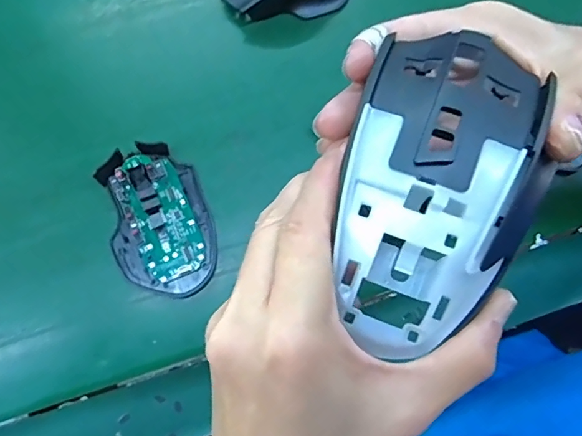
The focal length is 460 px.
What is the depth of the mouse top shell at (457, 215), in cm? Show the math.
Opposite edges: (485, 34), (387, 362)
True span ≈ 11.6 cm
Span in pixels = sqrt((485 - 387)^2 + (362 - 34)^2) = 342 px
Distance = focal length * true span / span in pixels = 460 * 11.6 / 342 = 15.6 cm
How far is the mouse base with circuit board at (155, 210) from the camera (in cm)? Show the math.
Opposite edges: (139, 142), (177, 298)
True span ≈ 11.9 cm
Span in pixels = sqrt((177 - 139)^2 + (298 - 142)^2) = 161 px
Distance = focal length * true span / span in pixels = 460 * 11.9 / 161 = 34.0 cm
